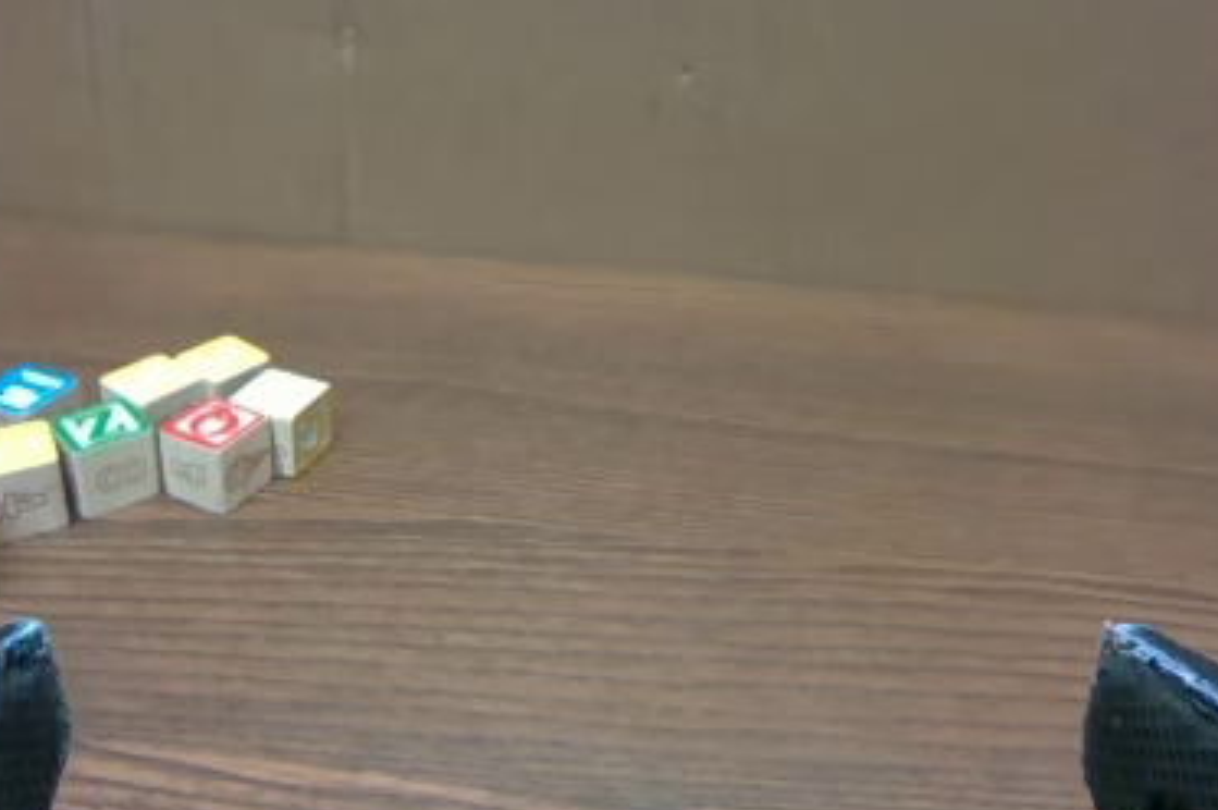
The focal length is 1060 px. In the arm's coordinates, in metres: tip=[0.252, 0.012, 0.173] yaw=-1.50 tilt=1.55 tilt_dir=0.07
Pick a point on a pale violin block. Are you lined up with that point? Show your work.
Pale violin block: pixel (210, 439)
Going straight down, the gripper lands: below the picture
Gap right in the picture ≈ -0.127 m
Gap up in the picture ≈ 0.262 m
Picture right, in the arm's axes = (cos(yaw), sin(yaw)) = (cos(-1.50), sin(-1.50)) = (0.071, -0.997)
Picture up, in the arm's axes = (-sin(yaw), cos(yaw)) = (0.997, 0.071)
Move = gap right × picture right + gap up × picture up = -0.127 × (0.071, -0.997) + 0.262 × (0.997, 0.071) = (0.252, 0.145) m
Goal = tip + move = (0.252, 0.012) + (0.252, 0.145) = (0.504, 0.157) m
Distance to move = √(0.252² + 0.145²) = 0.291 m
Lined up (within 0.02 m)? 0.291 ≥ 0.02, so no
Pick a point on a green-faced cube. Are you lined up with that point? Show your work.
Green-faced cube: pixel (102, 432)
Going straight down, the gripper lands: below the picture
Gap right in the picture ≈ -0.168 m
Gap up in the picture ≈ 0.263 m
Picture right, in the arm's axes = (cos(yaw), sin(yaw)) = (cos(-1.50), sin(-1.50)) = (0.071, -0.997)
Picture up, in the arm's axes = (-sin(yaw), cos(yaw)) = (0.997, 0.071)
Move = gap right × picture right + gap up × picture up = -0.168 × (0.071, -0.997) + 0.263 × (0.997, 0.071) = (0.250, 0.186) m
Goal = tip + move = (0.252, 0.012) + (0.250, 0.186) = (0.502, 0.198) m
Distance to move = √(0.250² + 0.186²) = 0.312 m
Lined up (within 0.02 m)? 0.312 ≥ 0.02, so no
